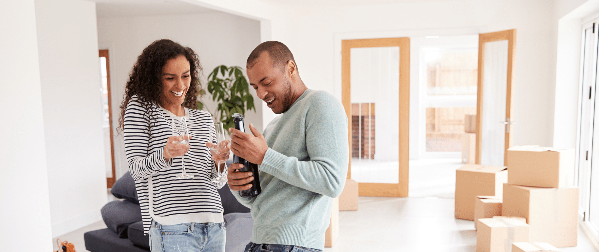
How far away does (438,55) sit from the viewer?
27.2 feet

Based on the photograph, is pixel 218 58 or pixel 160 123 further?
pixel 218 58

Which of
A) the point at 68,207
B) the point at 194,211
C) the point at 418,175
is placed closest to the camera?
the point at 194,211

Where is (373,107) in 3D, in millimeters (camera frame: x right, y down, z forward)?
(957, -244, 5191)

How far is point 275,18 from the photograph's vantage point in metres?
4.98

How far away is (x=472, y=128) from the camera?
24.4ft

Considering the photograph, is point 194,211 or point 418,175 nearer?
point 194,211

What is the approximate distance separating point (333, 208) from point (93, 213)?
283 cm

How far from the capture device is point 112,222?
9.93ft

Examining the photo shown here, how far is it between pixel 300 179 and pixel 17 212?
5.15 ft

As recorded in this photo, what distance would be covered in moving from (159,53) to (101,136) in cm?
357

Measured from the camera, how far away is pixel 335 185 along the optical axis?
3.16 ft

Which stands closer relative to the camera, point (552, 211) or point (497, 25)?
point (552, 211)

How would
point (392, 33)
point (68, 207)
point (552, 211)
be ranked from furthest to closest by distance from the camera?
1. point (392, 33)
2. point (68, 207)
3. point (552, 211)

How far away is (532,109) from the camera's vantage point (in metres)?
4.56

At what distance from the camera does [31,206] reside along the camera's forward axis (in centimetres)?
187

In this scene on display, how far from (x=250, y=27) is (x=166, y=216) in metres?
4.36

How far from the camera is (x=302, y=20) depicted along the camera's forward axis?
5.24 meters

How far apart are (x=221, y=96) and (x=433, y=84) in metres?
5.05

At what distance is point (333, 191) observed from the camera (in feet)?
3.17

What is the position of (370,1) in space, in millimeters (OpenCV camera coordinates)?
(854, -1501, 4793)

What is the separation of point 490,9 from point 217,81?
3.41 meters

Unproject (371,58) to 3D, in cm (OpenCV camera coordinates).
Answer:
(92, -86, 510)
